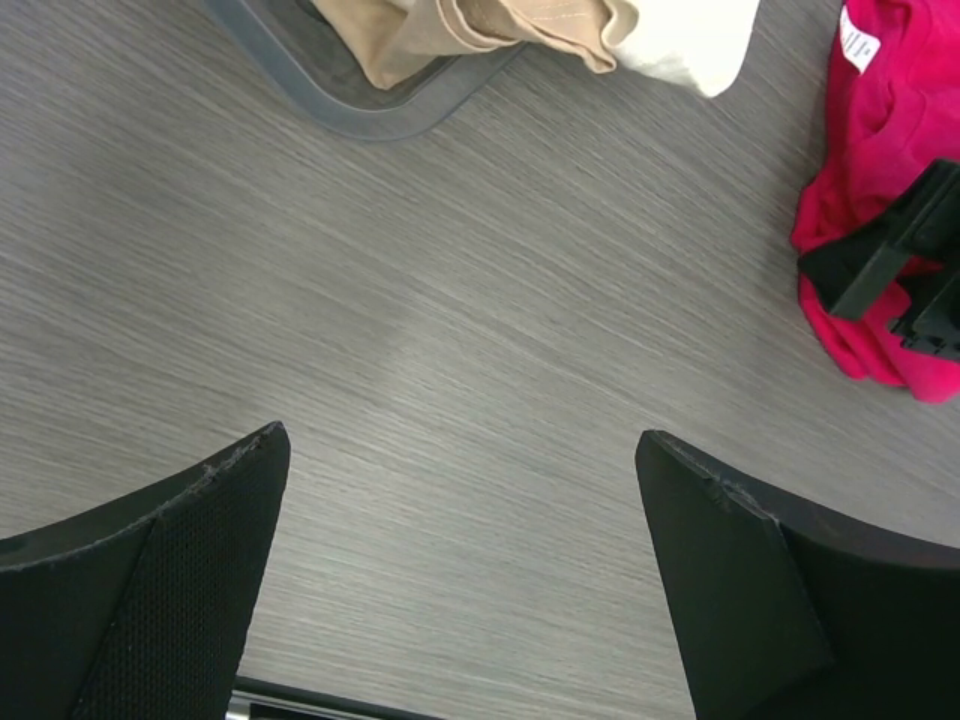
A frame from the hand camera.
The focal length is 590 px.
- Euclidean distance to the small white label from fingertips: 43.5 centimeters
